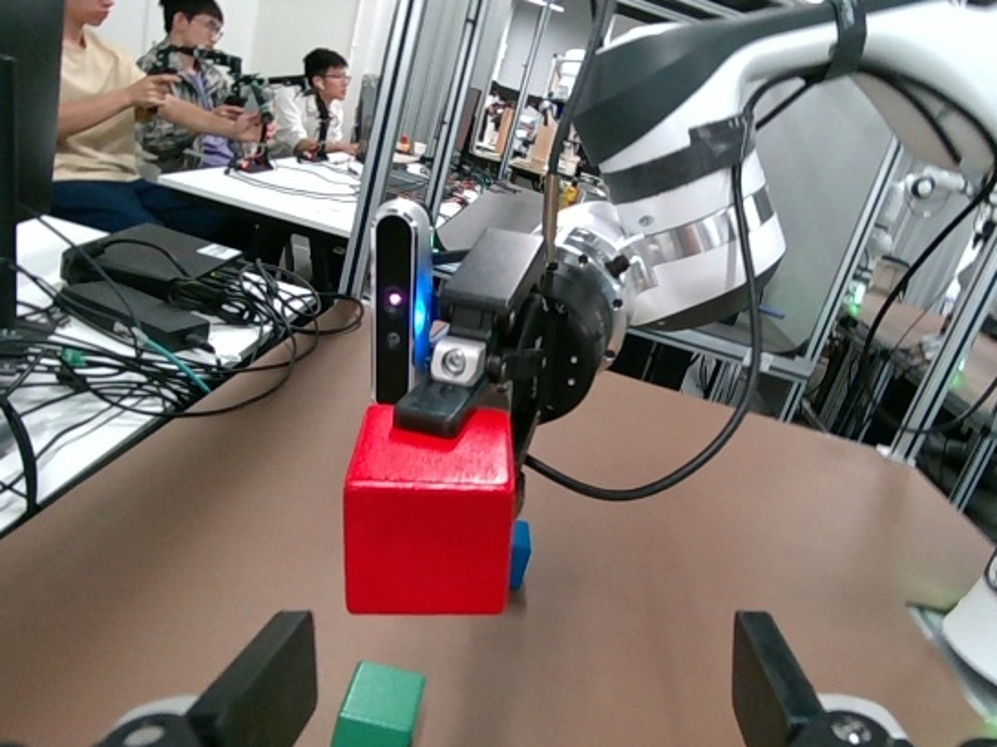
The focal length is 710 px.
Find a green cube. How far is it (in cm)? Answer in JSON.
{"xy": [380, 705], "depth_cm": 48.1}
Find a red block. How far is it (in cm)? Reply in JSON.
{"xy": [430, 501], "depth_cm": 30.5}
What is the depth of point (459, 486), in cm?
30.7
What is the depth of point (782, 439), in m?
1.436
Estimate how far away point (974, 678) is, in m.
0.814
